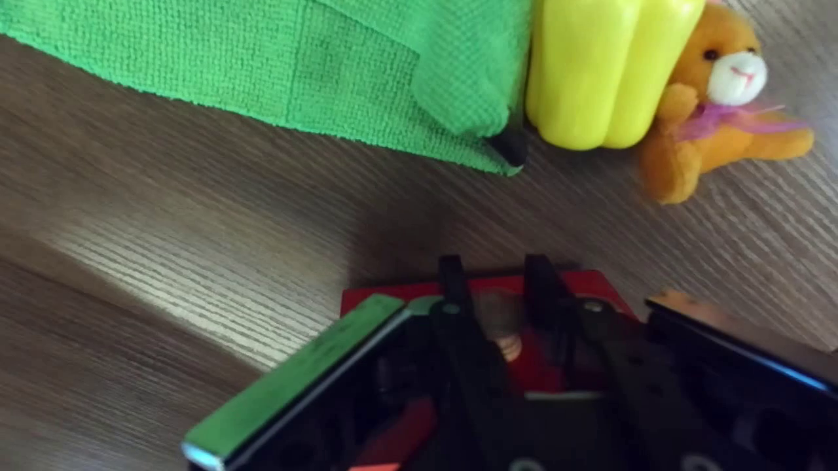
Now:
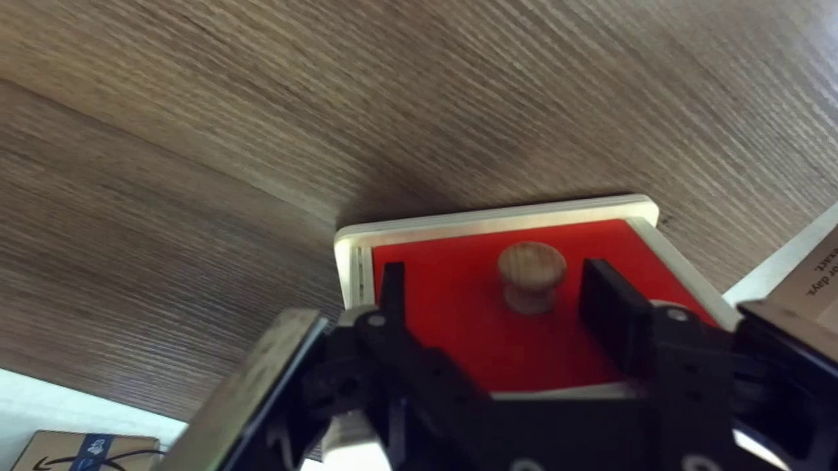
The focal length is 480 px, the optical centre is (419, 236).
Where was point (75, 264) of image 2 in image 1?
[89, 416]
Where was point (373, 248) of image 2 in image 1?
hidden
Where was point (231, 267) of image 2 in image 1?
hidden
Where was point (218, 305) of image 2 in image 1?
hidden
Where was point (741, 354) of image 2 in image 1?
on the gripper
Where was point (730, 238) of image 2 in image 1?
hidden
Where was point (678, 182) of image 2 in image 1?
hidden
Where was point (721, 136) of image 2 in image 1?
hidden
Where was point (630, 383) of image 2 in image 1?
on the gripper
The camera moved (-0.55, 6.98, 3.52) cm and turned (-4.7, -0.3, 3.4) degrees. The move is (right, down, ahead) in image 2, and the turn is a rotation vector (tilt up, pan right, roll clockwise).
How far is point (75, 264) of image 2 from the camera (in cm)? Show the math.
In image 1: (89, 416)
Lens distortion: small
Corrected for the turn = (89, 416) rotated by (4.7, 0.3, -3.4) degrees = (112, 390)
Disparity in y = 390 - 264 = 126 px
Pixels from centre = 390 - 236 = 154 px
Depth = (focal length * move down - pixels from centre * move ahead) / disparity = (480 * 6.98 - 154 * 3.52) / 126 = (3350.4 - 542.08) / 126 = 2808.32 / 126 = 22.3 cm
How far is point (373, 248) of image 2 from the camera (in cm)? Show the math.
In image 1: hidden, so can't triangulate
Depth by eye: about 21.3 cm
